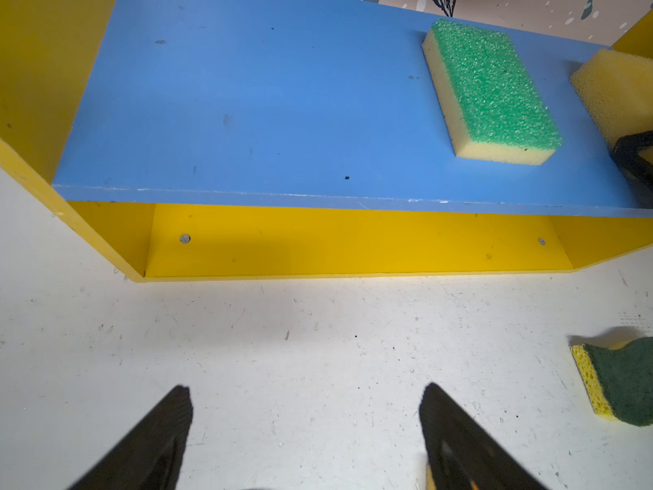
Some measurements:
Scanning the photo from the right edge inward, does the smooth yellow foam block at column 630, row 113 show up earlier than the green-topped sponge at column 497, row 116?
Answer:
yes
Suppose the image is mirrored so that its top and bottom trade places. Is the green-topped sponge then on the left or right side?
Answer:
right
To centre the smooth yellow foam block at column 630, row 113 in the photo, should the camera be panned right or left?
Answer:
right
